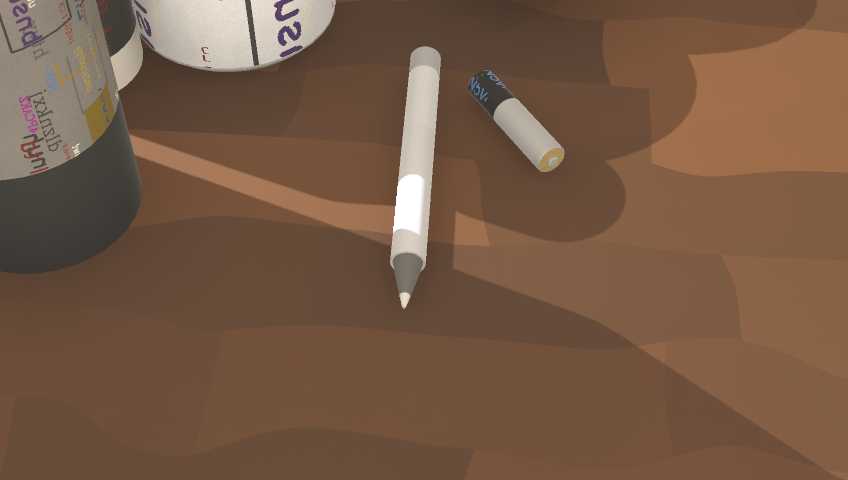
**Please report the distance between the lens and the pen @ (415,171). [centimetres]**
37.1 cm

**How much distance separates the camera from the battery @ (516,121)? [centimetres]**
38.7 cm

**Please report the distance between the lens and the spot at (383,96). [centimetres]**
41.0 cm

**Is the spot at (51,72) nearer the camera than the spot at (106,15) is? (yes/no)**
yes

